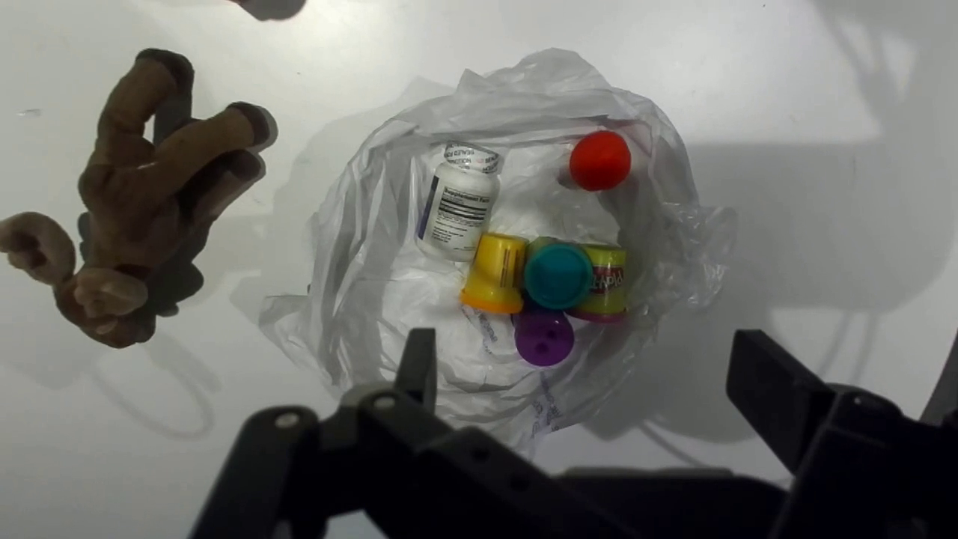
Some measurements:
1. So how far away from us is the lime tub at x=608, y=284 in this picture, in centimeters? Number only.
42.6
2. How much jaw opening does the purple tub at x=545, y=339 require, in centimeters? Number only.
4.6
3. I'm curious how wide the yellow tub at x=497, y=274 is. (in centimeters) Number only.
4.0
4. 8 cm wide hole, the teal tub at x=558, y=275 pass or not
Yes.
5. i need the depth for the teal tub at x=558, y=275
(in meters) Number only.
0.411
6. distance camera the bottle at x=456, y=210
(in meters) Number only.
0.393
